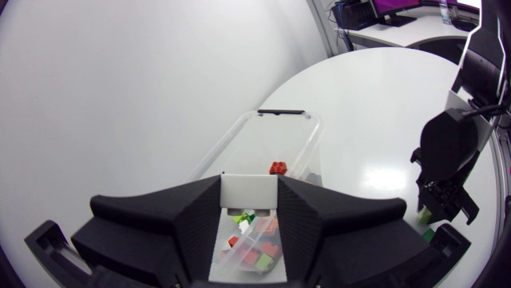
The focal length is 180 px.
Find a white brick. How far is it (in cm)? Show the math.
Position in the image: (249, 193)
Edges: (249, 174), (249, 209)
Span in pixels = 209 - 174 = 35 px
Actual span ≈ 1.9 cm
Distance = focal length * actual span / span in pixels = 180 * 1.9 / 35 = 9.8 cm
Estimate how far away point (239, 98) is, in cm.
72.2
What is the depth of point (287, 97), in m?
0.734
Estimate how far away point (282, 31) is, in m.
0.882
